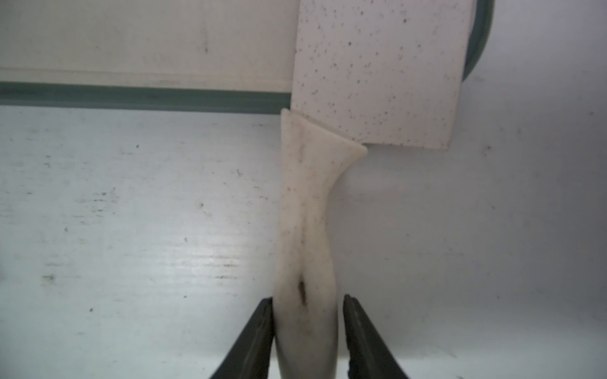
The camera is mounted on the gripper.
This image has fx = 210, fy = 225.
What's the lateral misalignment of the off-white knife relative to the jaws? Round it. 1 in to the right
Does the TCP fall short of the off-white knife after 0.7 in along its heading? yep
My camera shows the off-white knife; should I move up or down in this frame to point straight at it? up
